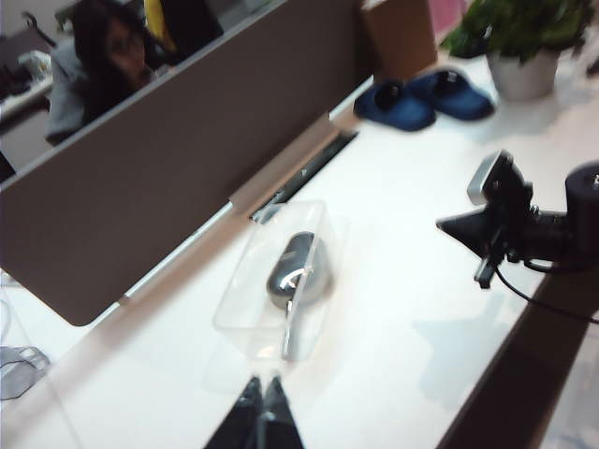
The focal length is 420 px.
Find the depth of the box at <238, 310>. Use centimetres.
79.3 cm, roughly.
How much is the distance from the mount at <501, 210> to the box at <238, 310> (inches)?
It comes to 19.4 in.
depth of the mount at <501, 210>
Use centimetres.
The mount at <501, 210> sits about 50.7 cm away.
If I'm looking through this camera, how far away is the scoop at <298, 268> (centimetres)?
75.5 cm from the camera.
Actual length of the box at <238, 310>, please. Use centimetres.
About 33.0 cm, I think.
